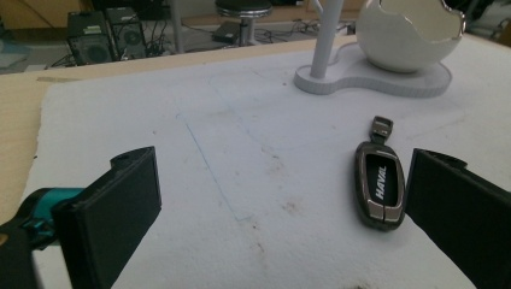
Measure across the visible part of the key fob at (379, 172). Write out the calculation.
Real span ≈ 4.0 cm
Opposite edges: (356, 172), (403, 172)
Span in pixels = 403 − 356 = 47 px
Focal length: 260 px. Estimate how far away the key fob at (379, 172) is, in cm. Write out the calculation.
Depth = focal length × real span ÷ span in pixels = 260 × 4.0 ÷ 47 = 22.1 cm
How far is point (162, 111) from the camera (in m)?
0.286
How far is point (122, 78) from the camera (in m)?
0.335
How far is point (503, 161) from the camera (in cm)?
26.5
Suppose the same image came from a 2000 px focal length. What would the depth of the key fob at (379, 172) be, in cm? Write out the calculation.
Depth = focal length × real span ÷ span in pixels = 2000 × 4.0 ÷ 47 = 170.2 cm
